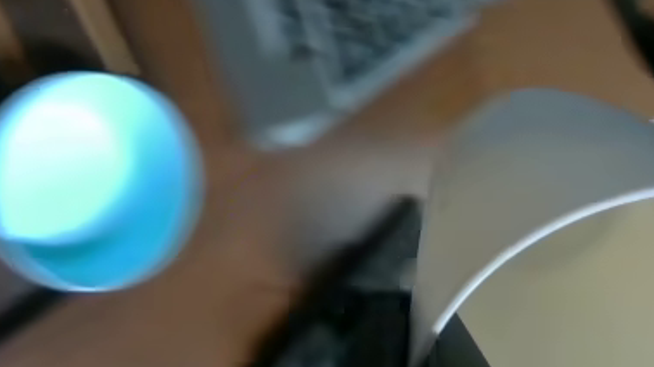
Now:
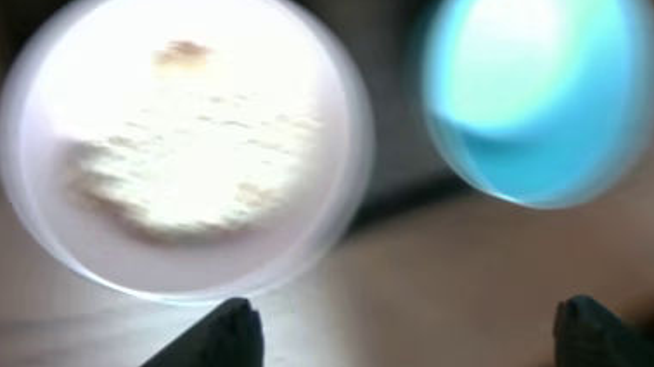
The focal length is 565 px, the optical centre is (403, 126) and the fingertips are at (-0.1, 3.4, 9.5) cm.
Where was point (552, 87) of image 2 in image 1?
[113, 184]
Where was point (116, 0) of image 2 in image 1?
out of view
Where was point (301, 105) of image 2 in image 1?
out of view
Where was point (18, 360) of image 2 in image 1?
out of view
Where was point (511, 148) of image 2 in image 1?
[88, 246]
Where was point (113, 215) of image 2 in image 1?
out of view
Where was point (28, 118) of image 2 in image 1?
out of view
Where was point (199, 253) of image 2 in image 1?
out of view
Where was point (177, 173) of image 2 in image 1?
out of view
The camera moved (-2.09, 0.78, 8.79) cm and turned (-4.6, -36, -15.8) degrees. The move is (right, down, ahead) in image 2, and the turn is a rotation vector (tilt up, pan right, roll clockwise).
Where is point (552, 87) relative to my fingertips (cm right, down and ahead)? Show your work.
In image 1: (113, 184)
Lens distortion: small
Without the rotation = (113, 184) rotated by (4.6, 36, 15.8) degrees = (489, 108)
Disparity in x = 489 - 552 = -63 px
Pixels from centre = 489 - 403 = 86 px
Depth = (focal length * move right - pixels from centre * move ahead) / disparity = (565 * (-2.09) - 86 * 8.79) / (-63) = (-1180.85 - 755.94) / (-63) = -1936.79 / (-63) = 30.7 cm
Right of the camera = (x - centre x) * depth / focal length = (552 - 403) * 30.7 / 565 = 8.1 cm
Down from the camera = (y - centre y) * depth / focal length = (87 - 126) * 30.7 / 565 = -2.1 cm
Offset = (right, down, depth) - fingertips = (8.1, -2.1, 30.7) - (-0.1, 3.4, 9.5) = (8.2, -5.5, 21.2) cm
Between the fingers? no
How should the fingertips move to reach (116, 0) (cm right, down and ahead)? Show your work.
In image 1: out of view, so can't triangulate
Depth by eye ~ 19.3 cm
Right of the camera = (x - centre x) * depth / focal length = (116 - 403) * 19.3 / 565 = -9.8 cm
Down from the camera = (y - centre y) * depth / focal length = (0 - 126) * 19.3 / 565 = -4.3 cm
Offset = (right, down, depth) - fingertips = (-9.8, -4.3, 19.3) - (-0.1, 3.4, 9.5) = (-9.7, -7.7, 9.8) cm
Between the fingers? no
